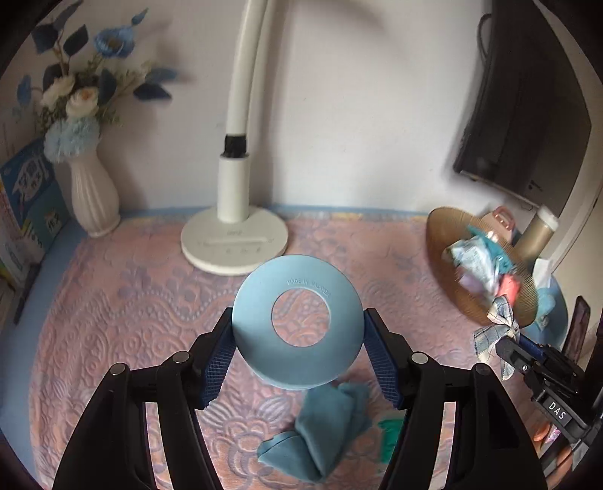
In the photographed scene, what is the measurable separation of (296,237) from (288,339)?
0.544 feet

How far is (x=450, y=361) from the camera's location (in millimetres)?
227

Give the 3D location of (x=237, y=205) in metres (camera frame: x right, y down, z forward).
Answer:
(-0.090, -0.068, 0.326)

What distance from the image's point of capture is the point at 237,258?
28.3 centimetres

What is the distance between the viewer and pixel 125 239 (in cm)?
29.6

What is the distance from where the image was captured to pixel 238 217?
337 millimetres

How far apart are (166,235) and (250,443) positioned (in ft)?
0.98

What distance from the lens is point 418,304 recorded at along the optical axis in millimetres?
291

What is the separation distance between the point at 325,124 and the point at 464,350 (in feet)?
1.32

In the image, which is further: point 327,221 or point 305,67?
point 327,221

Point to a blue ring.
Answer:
(298, 320)

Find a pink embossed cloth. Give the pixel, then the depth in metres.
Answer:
(132, 302), 0.222 metres

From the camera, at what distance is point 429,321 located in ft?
0.89

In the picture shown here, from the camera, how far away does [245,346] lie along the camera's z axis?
0.10 metres

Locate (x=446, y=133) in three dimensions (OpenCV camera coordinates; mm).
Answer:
(308, -248, 366)

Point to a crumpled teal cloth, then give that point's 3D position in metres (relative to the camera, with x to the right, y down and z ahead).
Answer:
[320,434], at (0.018, 0.152, 0.149)

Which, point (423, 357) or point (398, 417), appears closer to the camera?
point (423, 357)

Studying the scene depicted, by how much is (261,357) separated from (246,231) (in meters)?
0.24

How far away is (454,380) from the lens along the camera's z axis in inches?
2.39

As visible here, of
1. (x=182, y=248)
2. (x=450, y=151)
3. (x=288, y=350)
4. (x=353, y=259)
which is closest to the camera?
(x=288, y=350)
